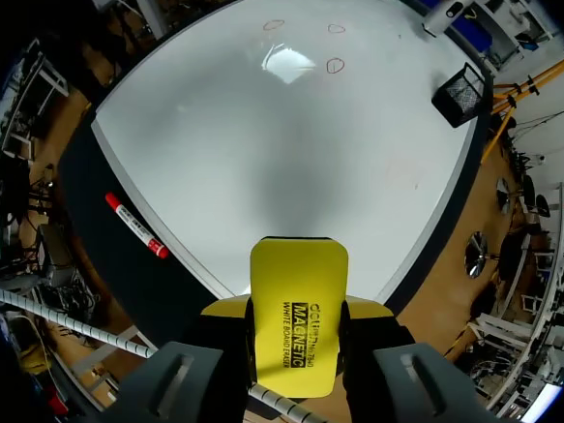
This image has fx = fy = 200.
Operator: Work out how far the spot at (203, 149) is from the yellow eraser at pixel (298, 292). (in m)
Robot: 0.216 metres
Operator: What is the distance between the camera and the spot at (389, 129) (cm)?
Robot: 24.6 centimetres
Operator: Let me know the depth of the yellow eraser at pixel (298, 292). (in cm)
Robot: 8.8 centimetres
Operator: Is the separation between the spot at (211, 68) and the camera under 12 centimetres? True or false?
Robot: false
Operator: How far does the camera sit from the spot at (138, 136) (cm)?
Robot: 23.7 centimetres
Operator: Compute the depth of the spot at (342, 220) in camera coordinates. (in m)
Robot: 0.234 metres
